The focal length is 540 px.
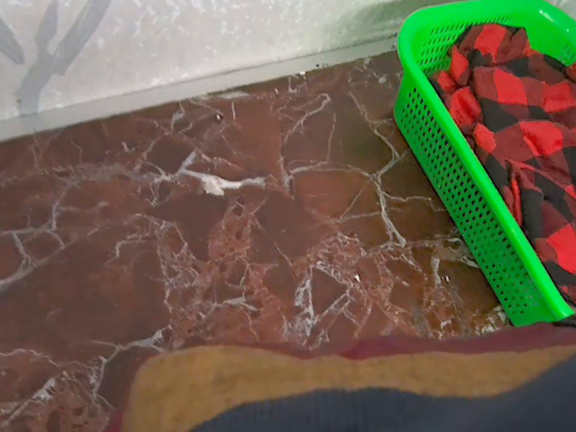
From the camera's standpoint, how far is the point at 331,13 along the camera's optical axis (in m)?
0.670

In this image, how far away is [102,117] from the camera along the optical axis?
1.805 ft

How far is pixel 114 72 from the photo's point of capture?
1.868 ft

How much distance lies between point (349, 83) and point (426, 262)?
0.226m

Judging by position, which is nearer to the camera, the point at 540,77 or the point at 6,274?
the point at 6,274

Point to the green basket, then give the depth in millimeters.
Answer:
(455, 178), 563 millimeters

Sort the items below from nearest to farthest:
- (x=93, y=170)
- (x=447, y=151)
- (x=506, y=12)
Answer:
(x=93, y=170), (x=447, y=151), (x=506, y=12)

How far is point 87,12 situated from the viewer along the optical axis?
1.654ft

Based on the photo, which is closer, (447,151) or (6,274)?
(6,274)

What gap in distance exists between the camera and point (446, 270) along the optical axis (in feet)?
1.874

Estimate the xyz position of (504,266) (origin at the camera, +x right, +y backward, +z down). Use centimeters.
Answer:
(21.3, -53.2, 4.9)

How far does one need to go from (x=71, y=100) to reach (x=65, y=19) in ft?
0.290

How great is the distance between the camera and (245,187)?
55.4 cm

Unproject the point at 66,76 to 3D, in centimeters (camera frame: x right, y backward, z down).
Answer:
(-21.3, -54.1, -12.2)

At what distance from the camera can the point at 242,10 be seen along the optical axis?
0.596m

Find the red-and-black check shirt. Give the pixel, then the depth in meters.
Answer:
(572, 169), 0.582 meters

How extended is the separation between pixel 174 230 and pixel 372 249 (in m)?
0.201

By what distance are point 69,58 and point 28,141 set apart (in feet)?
0.271

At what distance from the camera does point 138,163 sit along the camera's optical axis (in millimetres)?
534
